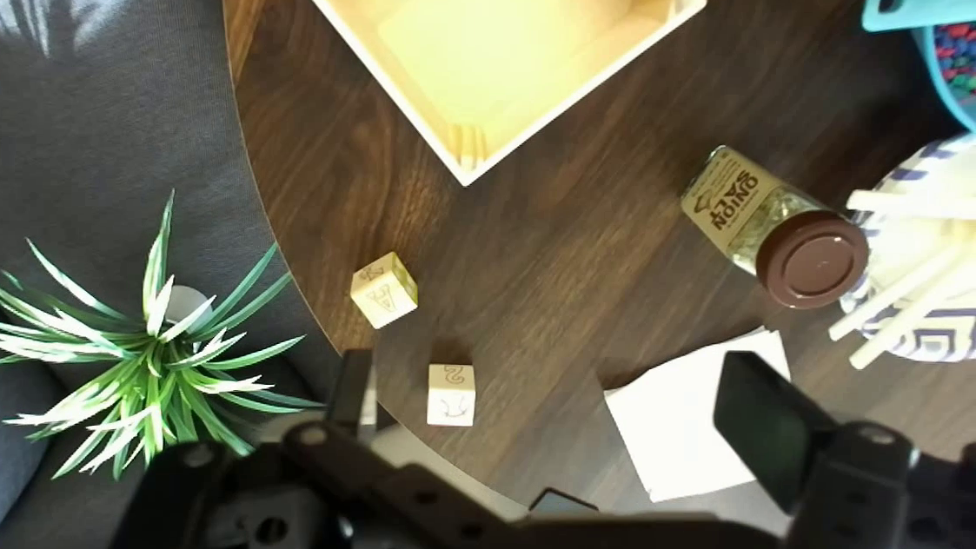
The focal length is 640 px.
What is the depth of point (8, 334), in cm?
100.7
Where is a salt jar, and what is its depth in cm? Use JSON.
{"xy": [766, 223], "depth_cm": 30.0}
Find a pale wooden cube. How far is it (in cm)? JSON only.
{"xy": [451, 394], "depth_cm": 41.6}
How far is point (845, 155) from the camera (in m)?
0.368
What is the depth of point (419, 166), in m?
0.374
